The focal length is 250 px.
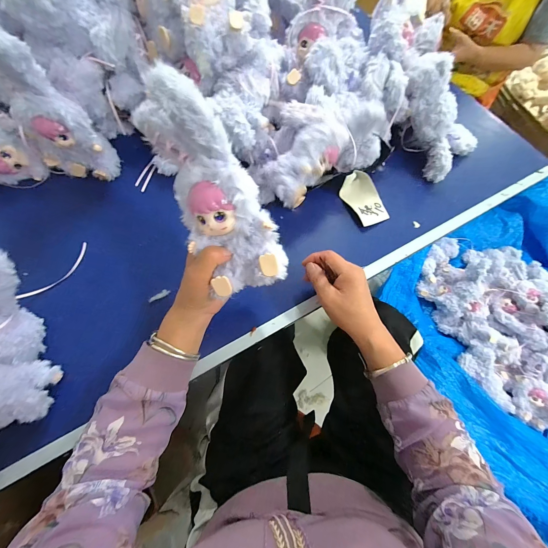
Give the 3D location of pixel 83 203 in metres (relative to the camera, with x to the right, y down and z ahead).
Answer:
(-0.360, -0.133, 0.480)

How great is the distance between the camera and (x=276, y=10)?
1.607 feet

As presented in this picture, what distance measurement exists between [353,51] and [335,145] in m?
0.221

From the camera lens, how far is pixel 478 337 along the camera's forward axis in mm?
833

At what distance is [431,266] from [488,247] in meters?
0.326

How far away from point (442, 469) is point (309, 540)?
0.568ft

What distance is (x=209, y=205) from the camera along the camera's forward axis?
25.2 cm

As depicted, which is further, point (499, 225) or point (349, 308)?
point (499, 225)

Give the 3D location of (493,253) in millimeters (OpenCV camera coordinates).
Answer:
(846, -77, 976)

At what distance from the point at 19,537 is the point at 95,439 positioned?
0.260 ft

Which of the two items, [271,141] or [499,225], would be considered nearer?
[271,141]

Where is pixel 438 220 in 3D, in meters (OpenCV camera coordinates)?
(0.306, -0.099, 0.473)

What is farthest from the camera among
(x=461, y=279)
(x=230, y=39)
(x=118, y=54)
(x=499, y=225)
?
(x=499, y=225)

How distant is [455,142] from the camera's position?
0.504 meters

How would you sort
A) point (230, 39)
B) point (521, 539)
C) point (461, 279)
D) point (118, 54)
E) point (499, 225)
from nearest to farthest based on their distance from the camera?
point (521, 539), point (230, 39), point (118, 54), point (461, 279), point (499, 225)

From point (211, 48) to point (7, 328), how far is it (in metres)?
0.469

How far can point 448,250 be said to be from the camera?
1003 mm

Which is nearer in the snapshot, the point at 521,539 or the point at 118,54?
the point at 521,539

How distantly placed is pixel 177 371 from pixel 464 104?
837 mm

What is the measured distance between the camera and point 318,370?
866 mm

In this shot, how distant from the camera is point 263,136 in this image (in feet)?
1.436

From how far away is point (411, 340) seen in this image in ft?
1.515

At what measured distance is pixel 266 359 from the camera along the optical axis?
0.449 metres
